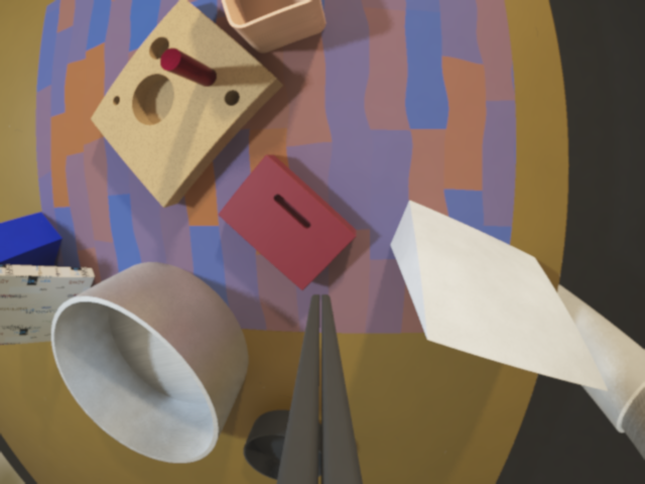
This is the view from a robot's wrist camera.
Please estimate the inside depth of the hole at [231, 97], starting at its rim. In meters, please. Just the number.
0.017

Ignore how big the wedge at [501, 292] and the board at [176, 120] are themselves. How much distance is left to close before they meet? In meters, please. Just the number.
0.107

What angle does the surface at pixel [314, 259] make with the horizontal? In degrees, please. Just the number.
0

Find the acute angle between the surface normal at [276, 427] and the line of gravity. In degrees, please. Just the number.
89

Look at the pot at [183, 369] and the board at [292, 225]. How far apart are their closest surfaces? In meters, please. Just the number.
0.054

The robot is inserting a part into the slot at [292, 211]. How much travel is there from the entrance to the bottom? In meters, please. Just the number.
0.006

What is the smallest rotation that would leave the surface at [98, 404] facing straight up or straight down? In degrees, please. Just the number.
89

